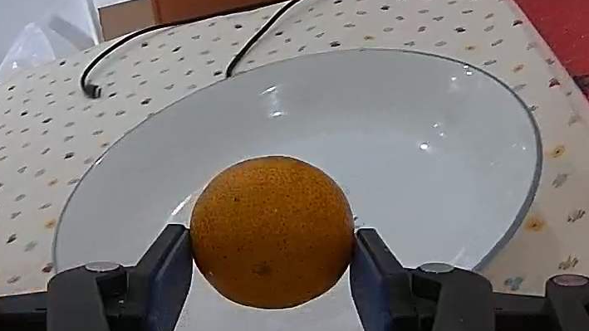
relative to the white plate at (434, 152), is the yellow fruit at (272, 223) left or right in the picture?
Left.
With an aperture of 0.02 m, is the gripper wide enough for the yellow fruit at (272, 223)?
No.
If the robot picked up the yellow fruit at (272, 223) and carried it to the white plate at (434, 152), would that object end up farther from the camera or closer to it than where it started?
Farther.
